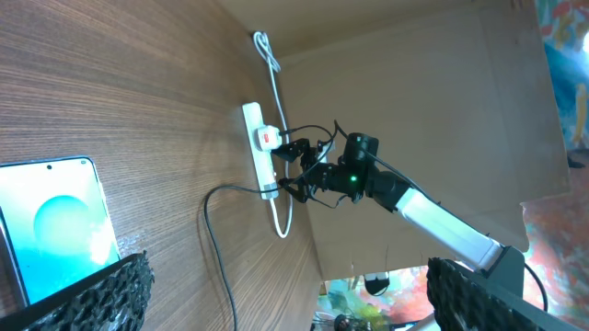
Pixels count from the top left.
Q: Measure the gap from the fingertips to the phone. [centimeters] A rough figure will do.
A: 20 cm
